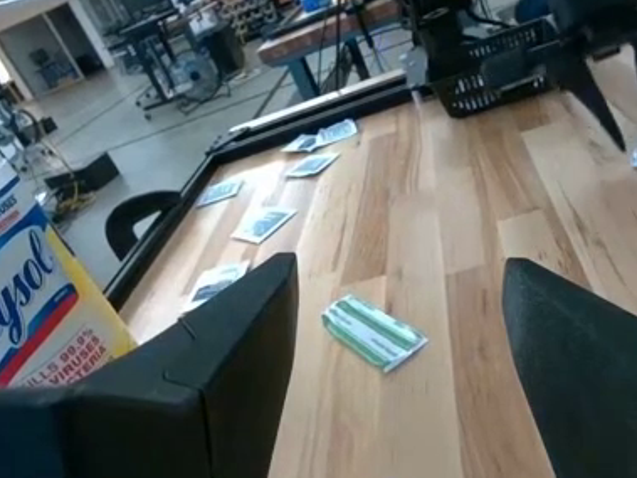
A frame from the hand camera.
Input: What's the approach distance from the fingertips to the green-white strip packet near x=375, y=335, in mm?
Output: 212 mm.
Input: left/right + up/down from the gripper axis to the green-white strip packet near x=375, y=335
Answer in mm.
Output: Left: 2 mm; down: 159 mm.
